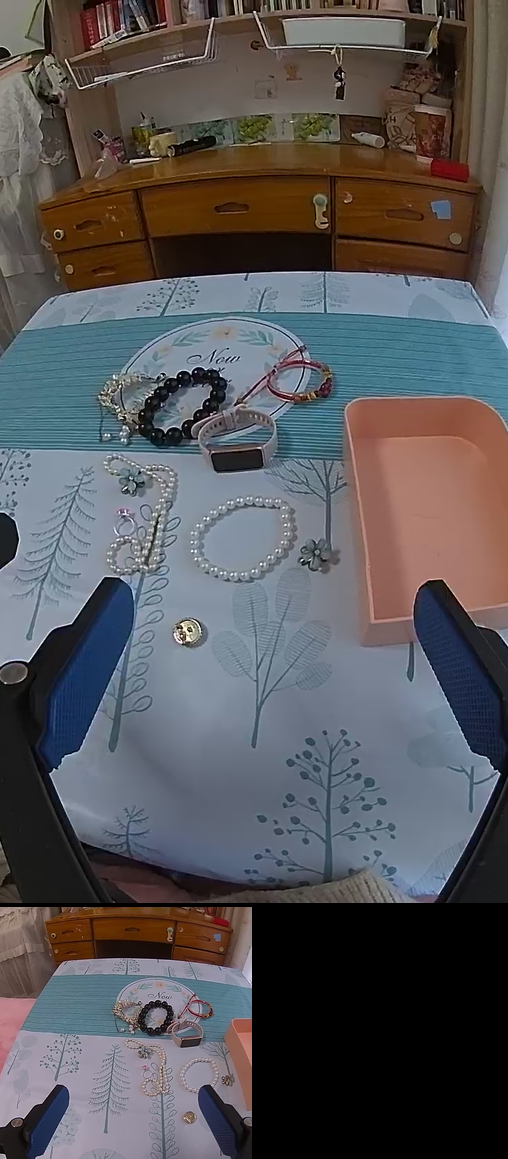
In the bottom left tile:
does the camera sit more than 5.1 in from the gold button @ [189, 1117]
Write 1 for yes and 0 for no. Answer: 1
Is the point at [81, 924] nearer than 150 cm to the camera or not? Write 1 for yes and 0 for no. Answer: 1
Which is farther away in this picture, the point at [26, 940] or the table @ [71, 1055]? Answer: point at [26, 940]
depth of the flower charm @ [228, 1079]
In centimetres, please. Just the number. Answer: 26.8
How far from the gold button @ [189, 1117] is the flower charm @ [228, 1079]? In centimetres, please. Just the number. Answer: 10.4
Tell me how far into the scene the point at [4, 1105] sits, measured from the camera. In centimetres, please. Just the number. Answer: 25.1
